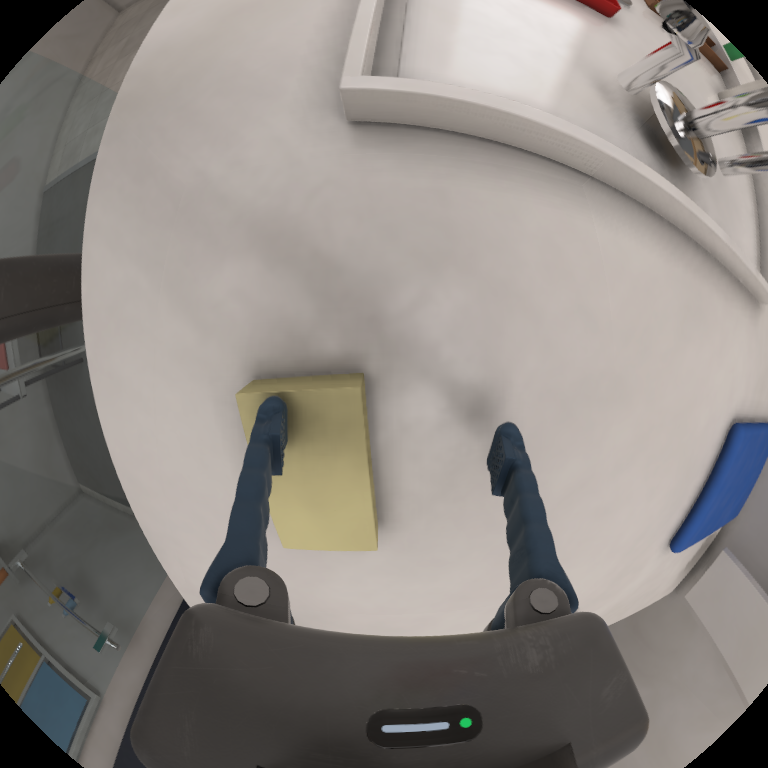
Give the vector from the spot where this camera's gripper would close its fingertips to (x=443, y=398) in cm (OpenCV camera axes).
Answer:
(3.7, -2.0, 2.6)

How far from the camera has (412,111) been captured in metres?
0.121

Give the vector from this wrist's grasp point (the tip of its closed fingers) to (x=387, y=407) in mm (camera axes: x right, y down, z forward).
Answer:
(-2, -14, 28)

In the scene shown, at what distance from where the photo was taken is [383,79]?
0.318ft

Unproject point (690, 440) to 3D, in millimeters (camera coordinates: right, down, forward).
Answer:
(393, 72, 224)

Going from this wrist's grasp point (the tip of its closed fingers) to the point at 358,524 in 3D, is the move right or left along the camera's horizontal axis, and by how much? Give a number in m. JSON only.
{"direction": "left", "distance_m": 0.023}

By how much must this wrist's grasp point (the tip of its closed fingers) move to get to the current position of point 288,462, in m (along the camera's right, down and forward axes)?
(-0.067, 0.022, 0.008)

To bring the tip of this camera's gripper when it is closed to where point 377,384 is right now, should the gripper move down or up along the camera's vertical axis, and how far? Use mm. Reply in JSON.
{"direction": "up", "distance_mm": 29}

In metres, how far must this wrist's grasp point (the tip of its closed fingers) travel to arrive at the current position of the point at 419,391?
0.040

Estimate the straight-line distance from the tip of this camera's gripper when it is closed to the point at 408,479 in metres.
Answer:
0.067

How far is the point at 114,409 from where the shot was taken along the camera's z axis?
0.667 feet

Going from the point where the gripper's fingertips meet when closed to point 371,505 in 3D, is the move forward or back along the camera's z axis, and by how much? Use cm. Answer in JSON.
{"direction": "forward", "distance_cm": 1.9}

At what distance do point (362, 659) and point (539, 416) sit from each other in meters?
0.212

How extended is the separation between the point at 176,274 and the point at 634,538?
2.007ft

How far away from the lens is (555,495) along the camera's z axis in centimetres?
23.3

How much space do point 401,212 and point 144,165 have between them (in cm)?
22.2

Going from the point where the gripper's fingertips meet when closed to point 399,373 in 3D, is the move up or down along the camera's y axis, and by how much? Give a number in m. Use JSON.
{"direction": "up", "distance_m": 0.037}

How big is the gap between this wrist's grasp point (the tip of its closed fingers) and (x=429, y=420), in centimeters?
4.2

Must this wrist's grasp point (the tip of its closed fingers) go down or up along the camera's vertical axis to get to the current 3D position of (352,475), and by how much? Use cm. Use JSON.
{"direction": "down", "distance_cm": 3.0}

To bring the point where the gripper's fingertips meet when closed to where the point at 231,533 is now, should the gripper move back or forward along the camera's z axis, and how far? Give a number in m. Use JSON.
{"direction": "back", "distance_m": 0.101}
